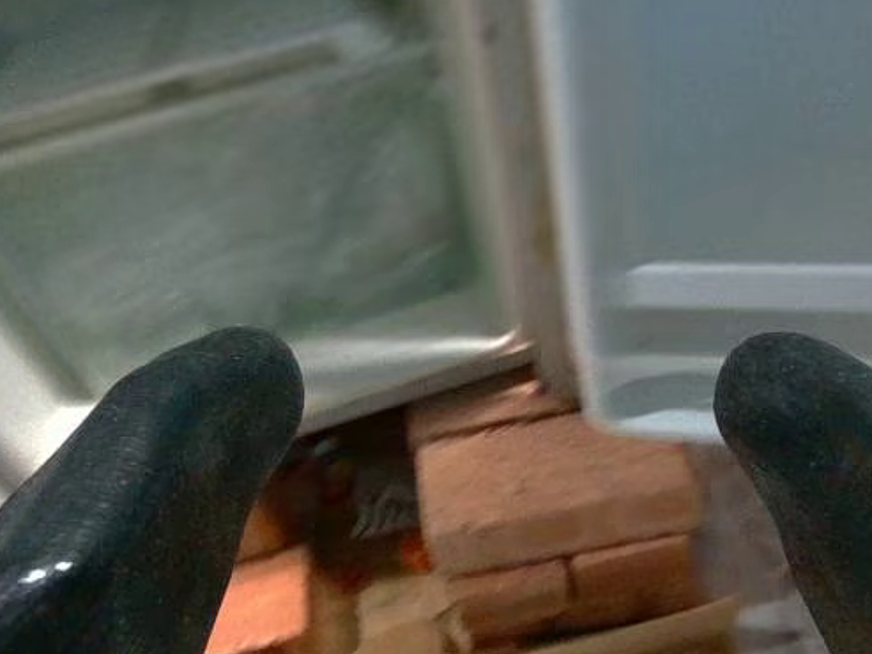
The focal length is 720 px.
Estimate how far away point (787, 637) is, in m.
0.616
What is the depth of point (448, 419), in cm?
60.0
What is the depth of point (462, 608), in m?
0.573
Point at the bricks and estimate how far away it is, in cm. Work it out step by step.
Pixel: (552, 502)
Edges: (421, 516), (687, 459)
Apparent span = √((687 − 421)² + (516 − 459)²) = 272 px
Real span ≈ 20.4 cm
Distance = focal length × real span / apparent span = 720 × 20.4 / 272 = 54.0 cm
